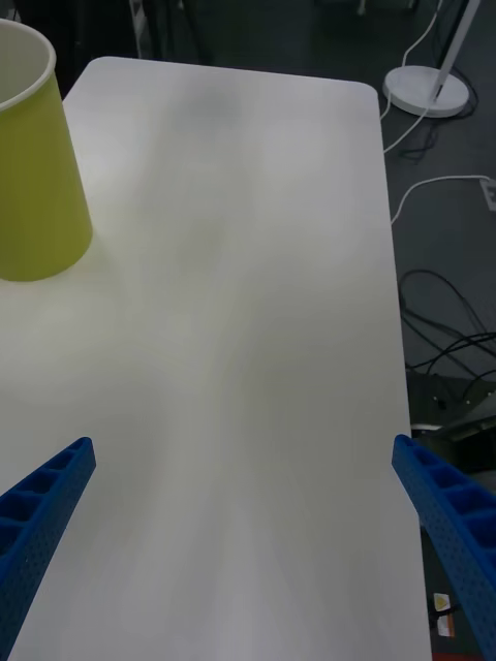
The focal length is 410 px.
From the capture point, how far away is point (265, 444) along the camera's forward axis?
431 millimetres

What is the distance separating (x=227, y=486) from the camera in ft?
1.337

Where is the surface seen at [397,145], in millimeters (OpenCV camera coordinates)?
(740, -921, 1977)

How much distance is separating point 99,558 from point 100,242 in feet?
1.312

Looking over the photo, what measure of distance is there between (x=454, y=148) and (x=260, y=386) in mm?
2063

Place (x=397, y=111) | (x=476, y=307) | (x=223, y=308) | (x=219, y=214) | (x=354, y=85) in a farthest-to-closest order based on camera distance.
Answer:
(x=397, y=111)
(x=476, y=307)
(x=354, y=85)
(x=219, y=214)
(x=223, y=308)

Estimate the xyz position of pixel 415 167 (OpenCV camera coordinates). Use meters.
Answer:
(0.795, -0.773, 1.890)

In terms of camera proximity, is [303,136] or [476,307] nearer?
[303,136]

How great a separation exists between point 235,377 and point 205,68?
2.358 feet

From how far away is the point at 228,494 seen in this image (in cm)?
40.3

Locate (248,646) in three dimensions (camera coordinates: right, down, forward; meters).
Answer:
(0.002, 0.265, 0.339)

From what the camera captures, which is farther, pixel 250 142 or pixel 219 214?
pixel 250 142

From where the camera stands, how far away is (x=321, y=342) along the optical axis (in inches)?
19.74

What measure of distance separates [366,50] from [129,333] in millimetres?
2803

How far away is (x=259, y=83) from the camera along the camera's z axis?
2.694 ft

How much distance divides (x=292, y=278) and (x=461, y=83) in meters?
2.399

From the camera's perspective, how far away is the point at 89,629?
0.342 metres

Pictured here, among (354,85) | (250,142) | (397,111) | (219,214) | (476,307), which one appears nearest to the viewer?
(219,214)

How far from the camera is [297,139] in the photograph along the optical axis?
2.374 ft

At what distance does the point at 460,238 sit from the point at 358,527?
5.173ft

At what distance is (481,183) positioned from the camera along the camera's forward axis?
6.033 ft

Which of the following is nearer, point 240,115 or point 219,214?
point 219,214

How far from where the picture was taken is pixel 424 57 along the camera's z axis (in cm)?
248.3
